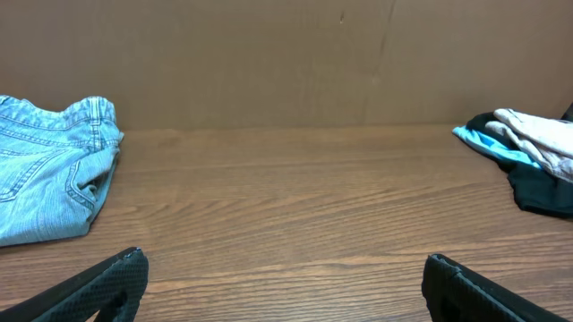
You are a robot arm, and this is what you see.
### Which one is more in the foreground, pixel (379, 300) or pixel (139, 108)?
pixel (379, 300)

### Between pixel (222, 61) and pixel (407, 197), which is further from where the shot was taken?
pixel (222, 61)

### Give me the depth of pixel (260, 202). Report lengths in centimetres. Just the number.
40

